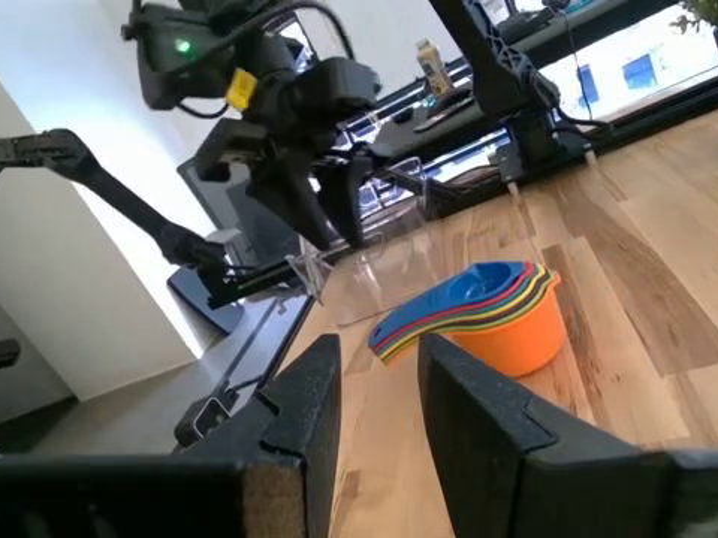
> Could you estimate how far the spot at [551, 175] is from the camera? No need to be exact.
71 centimetres
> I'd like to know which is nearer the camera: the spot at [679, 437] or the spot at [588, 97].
the spot at [679, 437]
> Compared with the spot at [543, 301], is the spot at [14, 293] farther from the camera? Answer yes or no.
yes
